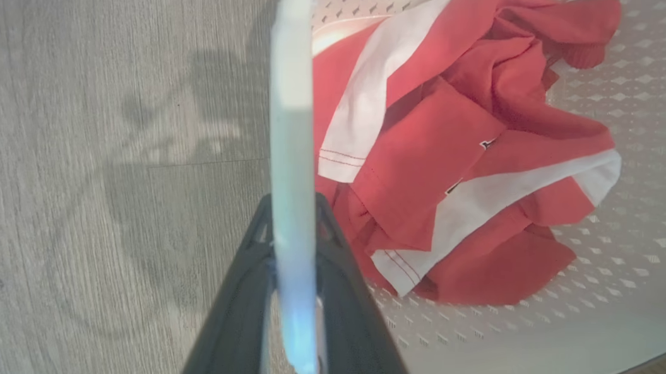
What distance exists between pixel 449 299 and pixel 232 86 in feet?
0.711

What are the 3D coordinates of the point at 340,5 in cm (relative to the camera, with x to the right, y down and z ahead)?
(0.5, -10.8, 17.8)

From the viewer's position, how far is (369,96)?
0.185 meters

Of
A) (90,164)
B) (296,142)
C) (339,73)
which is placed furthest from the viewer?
(90,164)

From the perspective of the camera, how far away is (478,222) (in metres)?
0.210

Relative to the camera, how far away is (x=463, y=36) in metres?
0.188

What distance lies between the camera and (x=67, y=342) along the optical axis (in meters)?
0.234

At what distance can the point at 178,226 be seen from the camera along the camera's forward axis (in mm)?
241

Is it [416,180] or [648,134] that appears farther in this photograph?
[648,134]

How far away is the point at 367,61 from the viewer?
186mm

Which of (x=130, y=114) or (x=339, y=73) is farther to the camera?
(x=130, y=114)

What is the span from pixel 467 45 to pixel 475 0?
3.0 centimetres

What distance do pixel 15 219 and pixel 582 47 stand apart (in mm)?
432

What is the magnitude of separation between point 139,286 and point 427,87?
0.263 meters

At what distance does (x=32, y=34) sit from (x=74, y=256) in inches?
6.62

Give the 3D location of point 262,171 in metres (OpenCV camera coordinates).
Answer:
(-0.058, -0.013, 0.250)

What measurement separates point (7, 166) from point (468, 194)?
1.069 feet

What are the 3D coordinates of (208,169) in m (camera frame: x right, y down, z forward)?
(-0.100, -0.014, 0.238)

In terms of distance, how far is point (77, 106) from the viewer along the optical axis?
20.4 cm

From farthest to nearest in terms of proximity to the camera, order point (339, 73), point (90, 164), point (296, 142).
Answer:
point (90, 164)
point (339, 73)
point (296, 142)

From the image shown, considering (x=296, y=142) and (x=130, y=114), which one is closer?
(x=296, y=142)

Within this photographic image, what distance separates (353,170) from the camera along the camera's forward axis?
199 mm

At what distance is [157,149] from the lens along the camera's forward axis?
0.739 feet
